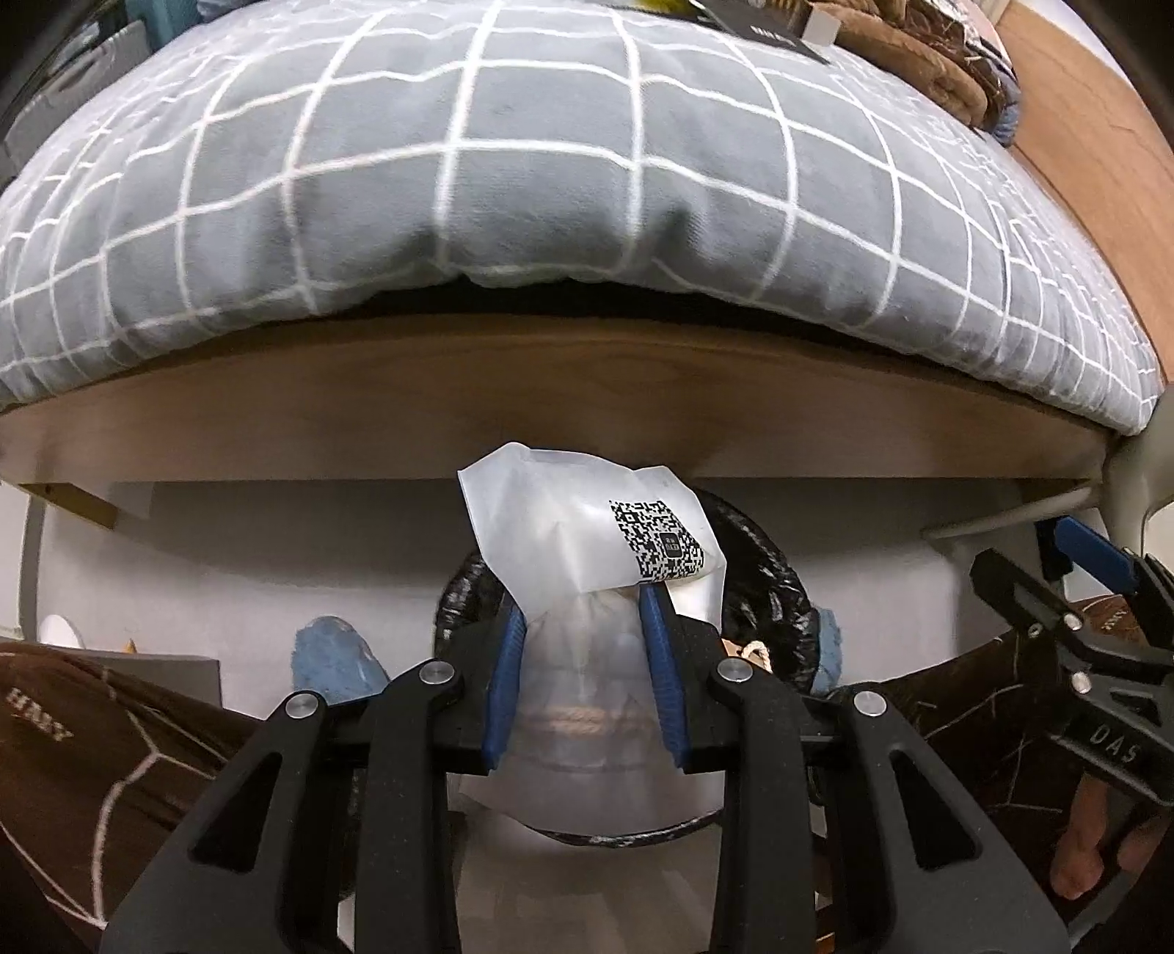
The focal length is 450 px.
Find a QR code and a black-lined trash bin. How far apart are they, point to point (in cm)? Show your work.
QR code: at (660, 541), depth: about 11.7 cm
Black-lined trash bin: at (771, 579), depth: about 32.5 cm
Gap across the image: about 14.0 cm
Depth gap = 32.5 - 11.7 = 20.8 cm
Total distance = sqrt(gap across the image^2 + depth gap^2) = sqrt(14.0^2 + 20.8^2) = 25.1 cm
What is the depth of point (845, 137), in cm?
10.3
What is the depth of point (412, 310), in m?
0.160
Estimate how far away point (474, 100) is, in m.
0.086
